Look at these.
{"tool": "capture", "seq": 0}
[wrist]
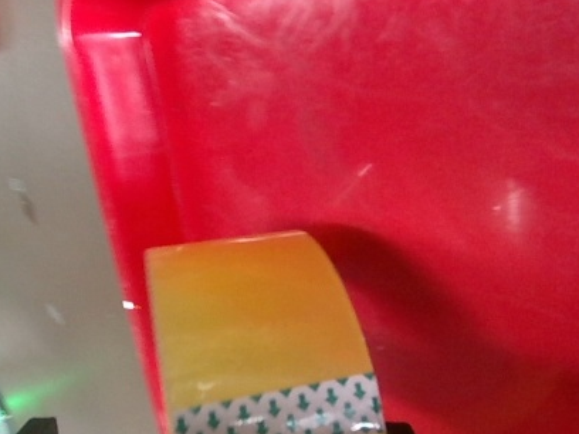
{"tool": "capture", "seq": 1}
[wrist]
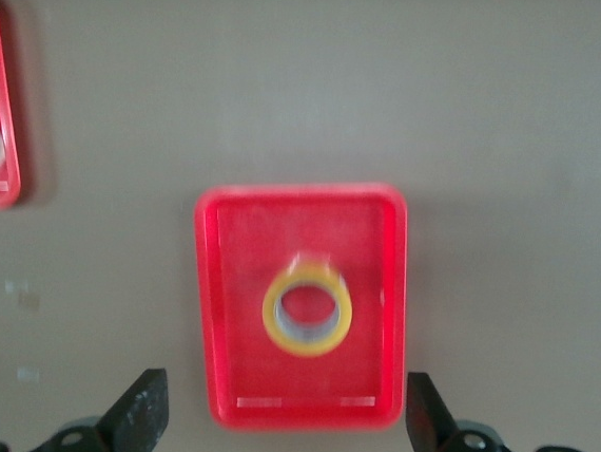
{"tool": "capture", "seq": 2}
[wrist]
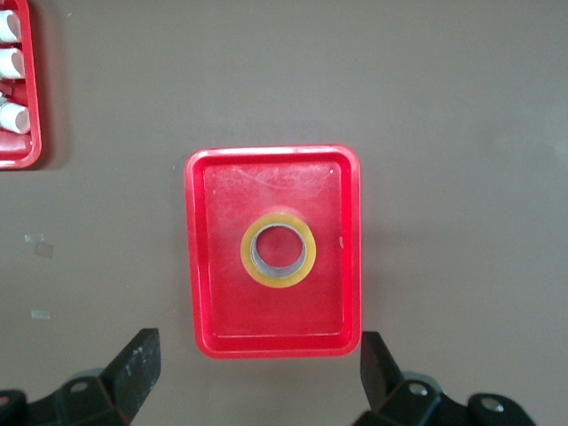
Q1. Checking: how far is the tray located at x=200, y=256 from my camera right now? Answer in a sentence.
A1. I'd say 54.2 centimetres.

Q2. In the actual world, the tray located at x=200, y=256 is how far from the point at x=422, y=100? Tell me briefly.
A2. Around 42.4 centimetres, point to point.

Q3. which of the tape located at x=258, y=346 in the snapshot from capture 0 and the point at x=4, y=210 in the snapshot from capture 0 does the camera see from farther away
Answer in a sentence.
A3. The farther one is the point at x=4, y=210 in the snapshot from capture 0.

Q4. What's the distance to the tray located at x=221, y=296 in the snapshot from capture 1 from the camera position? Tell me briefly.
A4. 55.8 centimetres, roughly.

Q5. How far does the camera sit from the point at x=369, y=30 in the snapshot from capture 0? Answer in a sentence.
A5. The point at x=369, y=30 in the snapshot from capture 0 sits about 15.3 centimetres away.

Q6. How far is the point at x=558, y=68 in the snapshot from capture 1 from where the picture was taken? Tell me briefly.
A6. Roughly 48.5 centimetres.

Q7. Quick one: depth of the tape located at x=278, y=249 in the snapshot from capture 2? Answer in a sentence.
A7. It's roughly 55.9 centimetres from the lens.

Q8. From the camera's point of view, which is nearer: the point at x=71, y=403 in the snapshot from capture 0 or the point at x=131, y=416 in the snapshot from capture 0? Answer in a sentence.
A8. It looks like the point at x=131, y=416 in the snapshot from capture 0 is nearer.

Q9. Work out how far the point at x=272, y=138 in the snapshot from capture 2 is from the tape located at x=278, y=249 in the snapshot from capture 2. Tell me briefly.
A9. Close to 17.9 centimetres.

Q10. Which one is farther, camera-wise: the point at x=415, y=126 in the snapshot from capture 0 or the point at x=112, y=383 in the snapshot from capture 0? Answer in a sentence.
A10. My answer is the point at x=112, y=383 in the snapshot from capture 0.

